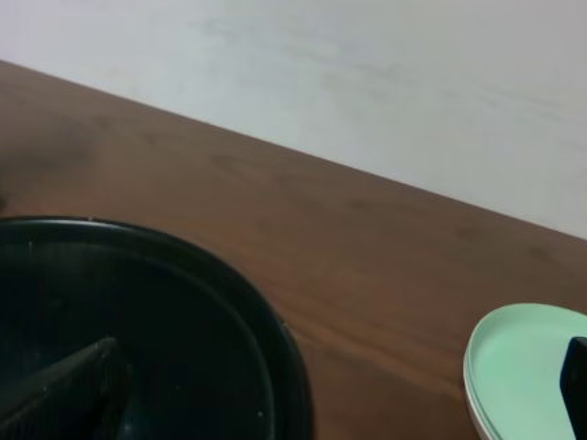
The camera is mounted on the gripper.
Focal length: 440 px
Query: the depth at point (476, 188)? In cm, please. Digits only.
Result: 57.9
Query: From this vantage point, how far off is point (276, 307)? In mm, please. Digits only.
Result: 367
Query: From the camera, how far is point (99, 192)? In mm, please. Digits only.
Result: 489
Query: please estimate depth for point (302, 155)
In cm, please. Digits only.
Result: 65.7
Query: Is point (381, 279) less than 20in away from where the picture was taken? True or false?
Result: true
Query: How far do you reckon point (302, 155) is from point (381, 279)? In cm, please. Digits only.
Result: 29.3
